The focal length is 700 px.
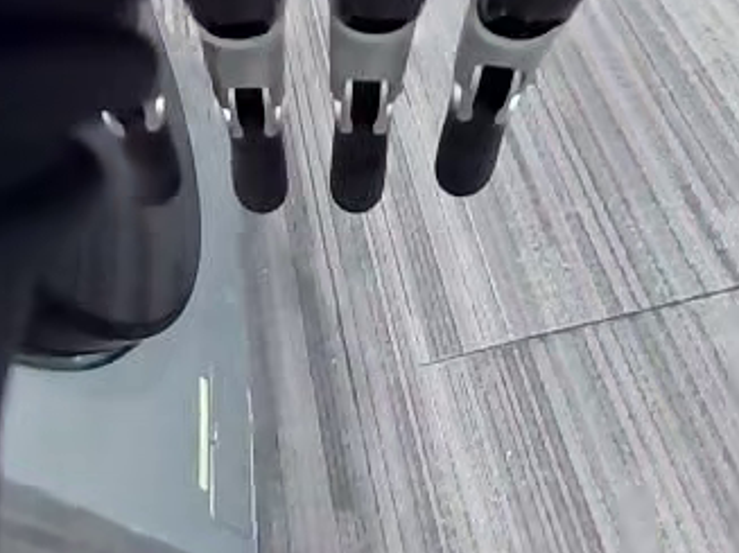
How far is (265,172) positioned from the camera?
0.187 meters

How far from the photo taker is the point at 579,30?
844mm

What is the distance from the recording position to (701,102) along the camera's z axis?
2.447ft

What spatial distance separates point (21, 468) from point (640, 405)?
0.469 meters

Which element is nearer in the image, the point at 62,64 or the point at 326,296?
the point at 62,64

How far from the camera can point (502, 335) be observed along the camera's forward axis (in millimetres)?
647

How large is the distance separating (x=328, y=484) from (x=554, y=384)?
0.216 m

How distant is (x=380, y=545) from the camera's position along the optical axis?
22.46 inches

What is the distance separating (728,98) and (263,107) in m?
0.703

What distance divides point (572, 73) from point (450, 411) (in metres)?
0.418

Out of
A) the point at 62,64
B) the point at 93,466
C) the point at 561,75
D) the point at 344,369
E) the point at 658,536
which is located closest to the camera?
the point at 62,64

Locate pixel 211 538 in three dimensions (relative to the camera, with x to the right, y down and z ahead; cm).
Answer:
(-11.9, 19.7, 51.2)

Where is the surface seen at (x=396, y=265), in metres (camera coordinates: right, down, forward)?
(0.027, -0.010, 0.719)

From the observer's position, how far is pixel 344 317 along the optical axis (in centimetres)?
69.9

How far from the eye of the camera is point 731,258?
64.2 cm

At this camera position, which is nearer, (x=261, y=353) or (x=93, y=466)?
(x=93, y=466)

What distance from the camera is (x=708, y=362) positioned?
1.953 ft

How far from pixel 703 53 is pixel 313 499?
2.011ft

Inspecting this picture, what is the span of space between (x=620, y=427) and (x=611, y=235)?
191 mm

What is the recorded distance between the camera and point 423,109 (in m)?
0.834

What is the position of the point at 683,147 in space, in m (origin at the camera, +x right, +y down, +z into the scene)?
(0.306, -0.124, 0.718)

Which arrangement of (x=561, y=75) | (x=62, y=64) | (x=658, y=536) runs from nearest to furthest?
(x=62, y=64), (x=658, y=536), (x=561, y=75)

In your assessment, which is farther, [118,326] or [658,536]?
[658,536]
